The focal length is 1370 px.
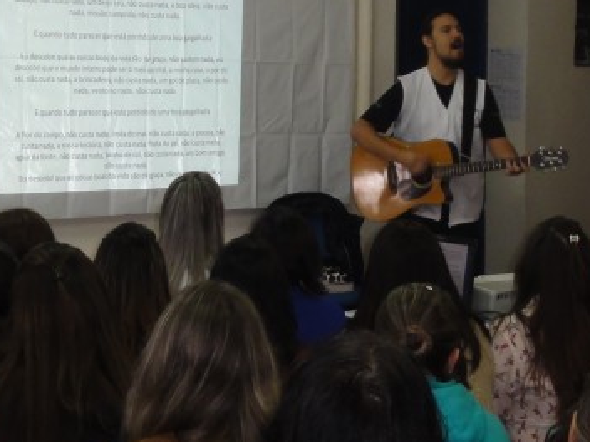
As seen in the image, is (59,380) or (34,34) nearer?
(59,380)

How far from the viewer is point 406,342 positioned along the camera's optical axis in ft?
8.91

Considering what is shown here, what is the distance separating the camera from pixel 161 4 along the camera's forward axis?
6.54 metres

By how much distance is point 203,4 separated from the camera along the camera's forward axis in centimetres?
667

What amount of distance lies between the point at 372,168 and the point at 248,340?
14.8 feet

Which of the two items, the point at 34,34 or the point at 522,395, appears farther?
the point at 34,34

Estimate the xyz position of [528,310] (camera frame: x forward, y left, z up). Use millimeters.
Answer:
(3437, -588, -226)

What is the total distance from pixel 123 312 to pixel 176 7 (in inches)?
134

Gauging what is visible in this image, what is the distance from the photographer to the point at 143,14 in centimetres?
649

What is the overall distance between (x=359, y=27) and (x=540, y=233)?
3.90 m

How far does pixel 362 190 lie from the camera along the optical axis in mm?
6721

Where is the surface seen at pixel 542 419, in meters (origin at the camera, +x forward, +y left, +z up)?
(3.31, -0.60, -0.48)

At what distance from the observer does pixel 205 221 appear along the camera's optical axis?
4.45 metres

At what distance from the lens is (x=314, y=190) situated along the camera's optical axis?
706cm

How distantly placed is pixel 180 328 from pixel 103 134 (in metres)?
4.34

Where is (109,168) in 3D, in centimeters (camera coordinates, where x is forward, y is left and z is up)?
(648, 86, 25)

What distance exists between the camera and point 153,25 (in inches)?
257

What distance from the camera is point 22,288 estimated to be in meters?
2.69

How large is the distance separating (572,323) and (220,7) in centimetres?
377

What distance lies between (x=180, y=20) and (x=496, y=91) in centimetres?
226

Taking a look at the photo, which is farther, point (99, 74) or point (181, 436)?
point (99, 74)

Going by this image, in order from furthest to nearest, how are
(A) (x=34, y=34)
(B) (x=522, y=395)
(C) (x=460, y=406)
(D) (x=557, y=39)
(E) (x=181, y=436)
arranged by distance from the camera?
(D) (x=557, y=39) > (A) (x=34, y=34) > (B) (x=522, y=395) > (C) (x=460, y=406) > (E) (x=181, y=436)

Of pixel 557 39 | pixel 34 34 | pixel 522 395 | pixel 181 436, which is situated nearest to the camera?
pixel 181 436
